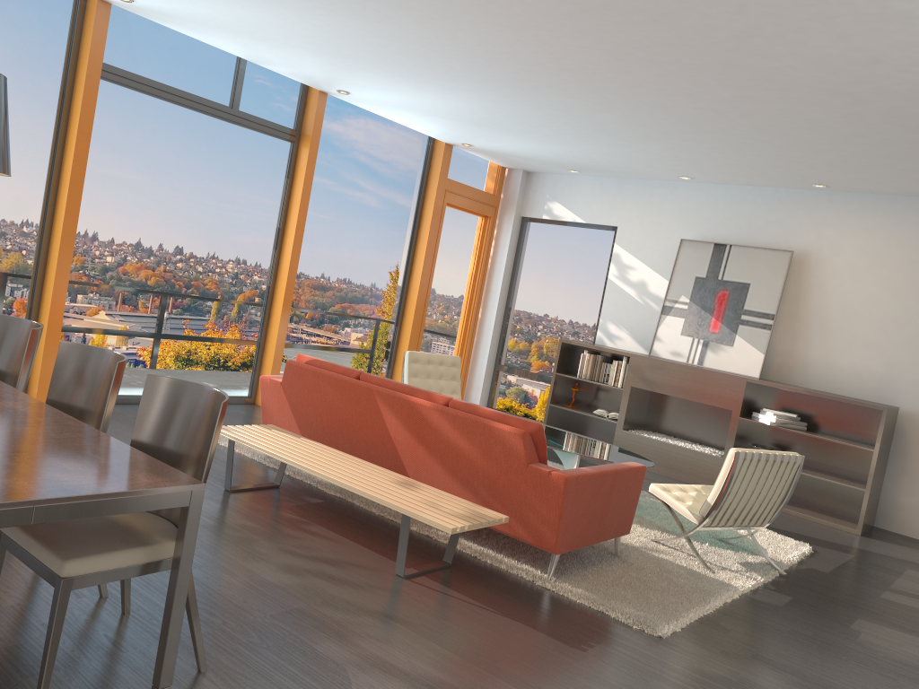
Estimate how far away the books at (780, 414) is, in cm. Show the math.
Edge pixels: (760, 410), (800, 418)
Real span ≈ 39.0 cm
Span in pixels = √((800 - 760)² + (418 - 410)²) = 41 px
Focal length ≈ 800 px
Depth = focal length × real span / span in pixels = 800 × 39.0 / 41 = 761.0 cm
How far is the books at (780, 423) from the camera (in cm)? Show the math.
Edge pixels: (753, 418), (806, 427)
Real span ≈ 52.1 cm
Span in pixels = √((806 - 753)² + (427 - 418)²) = 54 px
Depth = focal length × real span / span in pixels = 800 × 52.1 / 54 = 771.9 cm
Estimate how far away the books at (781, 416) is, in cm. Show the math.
Edge pixels: (758, 413), (801, 421)
Real span ≈ 41.7 cm
Span in pixels = √((801 - 758)² + (421 - 413)²) = 44 px
Depth = focal length × real span / span in pixels = 800 × 41.7 / 44 = 758.2 cm
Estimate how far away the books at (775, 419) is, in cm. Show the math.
Edge pixels: (751, 414), (806, 424)
Real span ≈ 53.9 cm
Span in pixels = √((806 - 751)² + (424 - 414)²) = 56 px
Depth = focal length × real span / span in pixels = 800 × 53.9 / 56 = 770.0 cm
